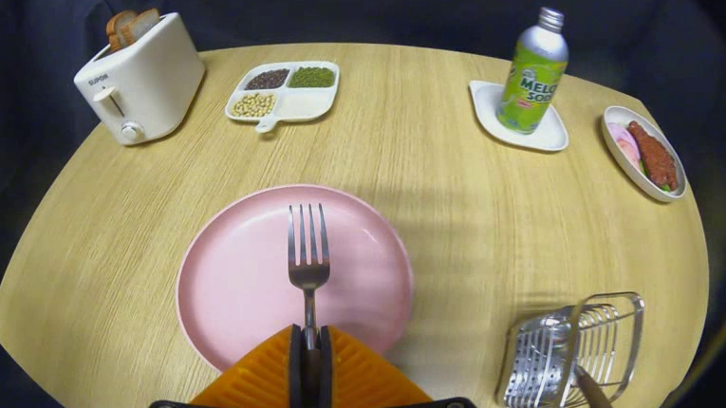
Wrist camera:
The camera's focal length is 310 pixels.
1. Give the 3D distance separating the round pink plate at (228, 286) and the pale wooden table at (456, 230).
Roughly 0.217 meters
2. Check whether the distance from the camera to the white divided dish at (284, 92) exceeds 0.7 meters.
No
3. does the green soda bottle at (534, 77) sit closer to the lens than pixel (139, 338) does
No
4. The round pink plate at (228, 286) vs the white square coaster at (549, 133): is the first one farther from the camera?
No
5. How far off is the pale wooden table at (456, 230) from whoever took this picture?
Roughly 0.288 meters
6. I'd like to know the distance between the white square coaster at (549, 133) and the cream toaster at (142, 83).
Roughly 0.537 meters
